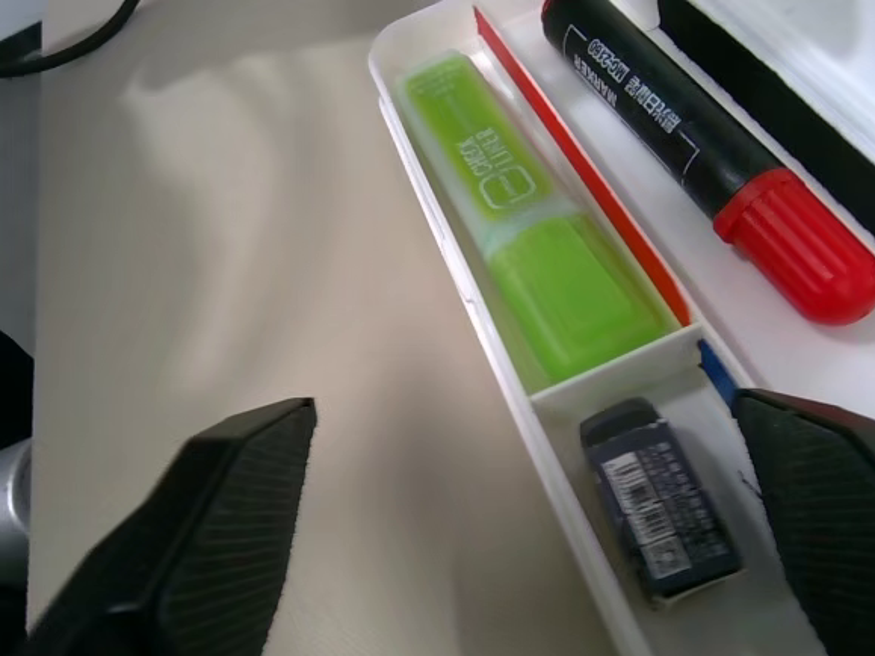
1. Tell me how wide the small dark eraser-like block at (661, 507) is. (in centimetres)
roughly 1.7 cm
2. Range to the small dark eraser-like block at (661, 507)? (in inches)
roughly 4.1 in
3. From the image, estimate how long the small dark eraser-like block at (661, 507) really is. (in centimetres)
roughly 3.7 cm
